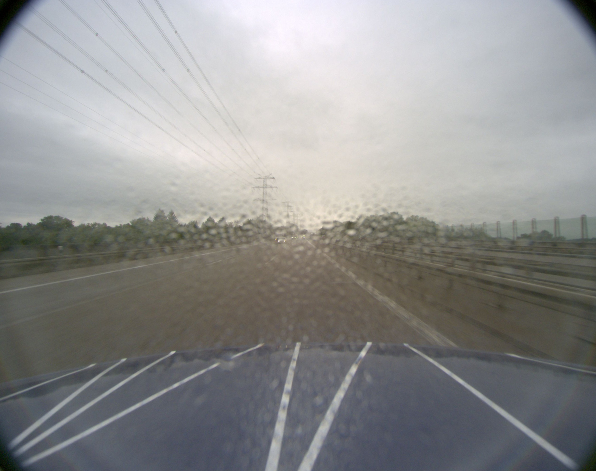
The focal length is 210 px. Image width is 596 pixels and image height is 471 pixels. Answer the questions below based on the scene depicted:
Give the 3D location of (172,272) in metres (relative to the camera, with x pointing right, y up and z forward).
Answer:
(-6.41, -1.76, 10.57)

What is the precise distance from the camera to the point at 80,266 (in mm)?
13451

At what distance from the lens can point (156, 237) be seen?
60.9 metres

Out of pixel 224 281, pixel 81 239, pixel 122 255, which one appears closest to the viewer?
pixel 224 281

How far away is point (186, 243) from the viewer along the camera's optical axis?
1104 inches

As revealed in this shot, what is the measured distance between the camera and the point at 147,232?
54.3 meters

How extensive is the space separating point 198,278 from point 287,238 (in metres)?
37.4

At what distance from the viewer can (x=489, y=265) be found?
6.42 metres

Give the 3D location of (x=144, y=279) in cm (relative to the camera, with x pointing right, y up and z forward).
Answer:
(-676, -182, 913)

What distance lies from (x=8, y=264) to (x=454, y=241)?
46433 millimetres

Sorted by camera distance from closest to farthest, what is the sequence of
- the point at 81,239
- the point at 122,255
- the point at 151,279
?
the point at 151,279 → the point at 122,255 → the point at 81,239

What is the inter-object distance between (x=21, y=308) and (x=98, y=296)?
4.85 ft

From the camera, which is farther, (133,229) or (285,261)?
(133,229)

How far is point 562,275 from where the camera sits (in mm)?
4960

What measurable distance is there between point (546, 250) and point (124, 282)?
3497 centimetres

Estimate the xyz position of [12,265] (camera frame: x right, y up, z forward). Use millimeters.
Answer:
(-14166, -1372, 10357)

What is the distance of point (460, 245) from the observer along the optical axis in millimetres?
33193

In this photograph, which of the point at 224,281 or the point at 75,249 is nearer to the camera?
the point at 224,281

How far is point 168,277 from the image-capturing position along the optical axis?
31.0ft

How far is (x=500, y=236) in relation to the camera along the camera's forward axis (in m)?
26.8

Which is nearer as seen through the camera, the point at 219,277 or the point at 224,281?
the point at 224,281

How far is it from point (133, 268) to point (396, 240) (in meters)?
53.1

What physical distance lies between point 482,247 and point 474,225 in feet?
12.9
